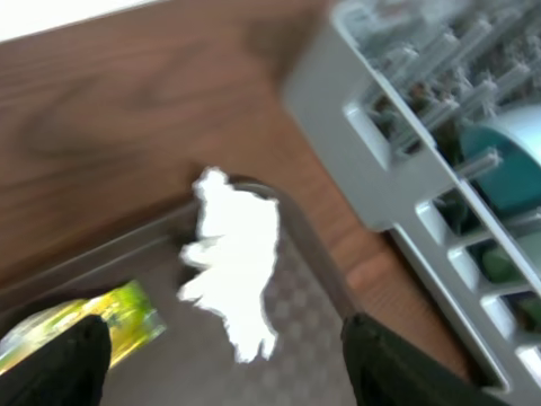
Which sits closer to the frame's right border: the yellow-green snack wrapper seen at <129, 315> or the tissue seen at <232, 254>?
the tissue
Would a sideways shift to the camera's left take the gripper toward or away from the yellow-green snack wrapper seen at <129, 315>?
toward
